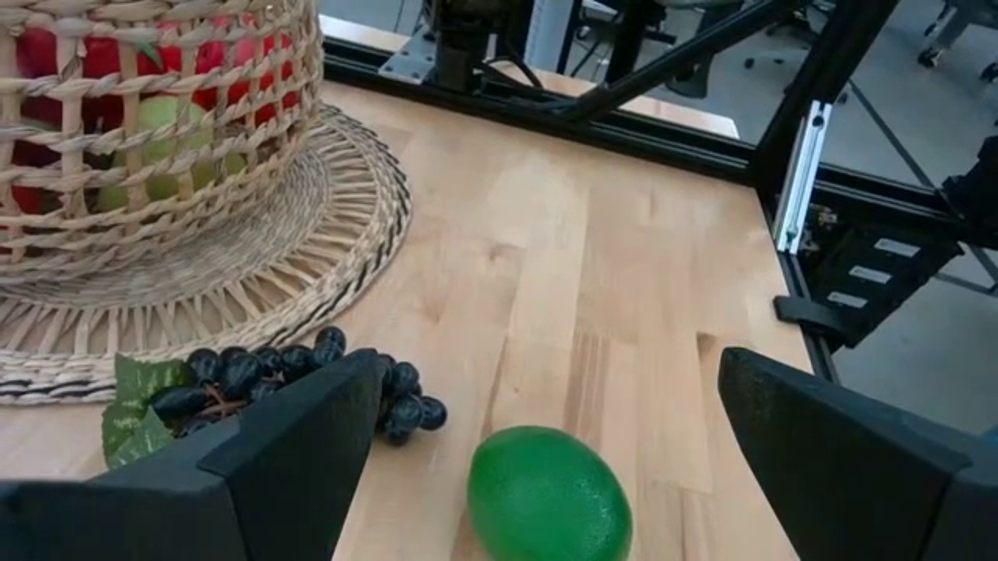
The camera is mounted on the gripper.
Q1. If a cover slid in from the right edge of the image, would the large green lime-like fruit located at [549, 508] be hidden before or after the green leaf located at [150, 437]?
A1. before

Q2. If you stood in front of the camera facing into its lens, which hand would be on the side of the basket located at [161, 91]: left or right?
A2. right

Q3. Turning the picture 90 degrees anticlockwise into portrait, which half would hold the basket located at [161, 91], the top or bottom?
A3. bottom

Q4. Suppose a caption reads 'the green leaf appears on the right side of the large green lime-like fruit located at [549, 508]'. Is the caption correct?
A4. no

